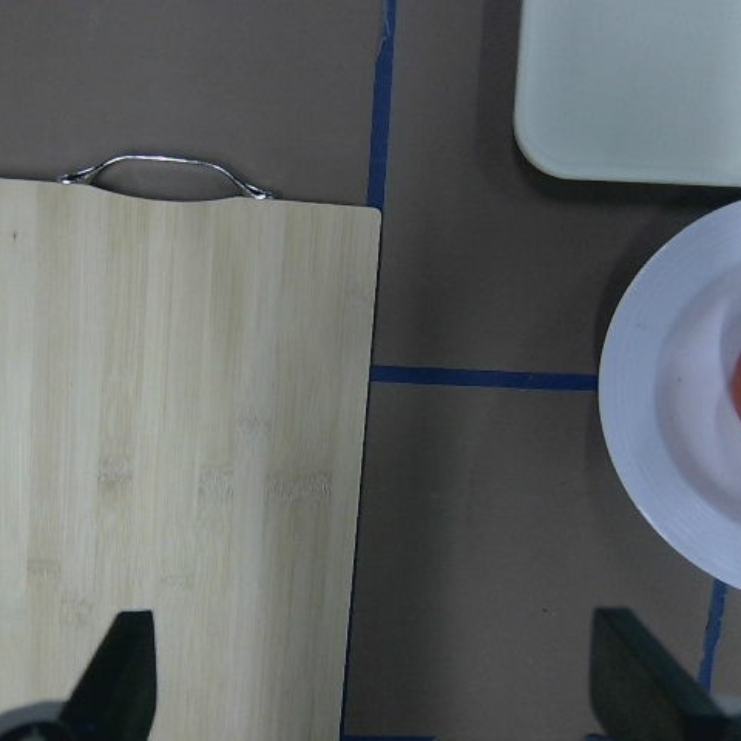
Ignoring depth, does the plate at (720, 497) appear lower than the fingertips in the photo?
no
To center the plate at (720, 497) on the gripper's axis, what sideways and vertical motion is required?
right 9.3 inches, down 1.9 inches
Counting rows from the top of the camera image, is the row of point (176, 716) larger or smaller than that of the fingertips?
larger
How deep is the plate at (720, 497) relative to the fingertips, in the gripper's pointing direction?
10.6 inches
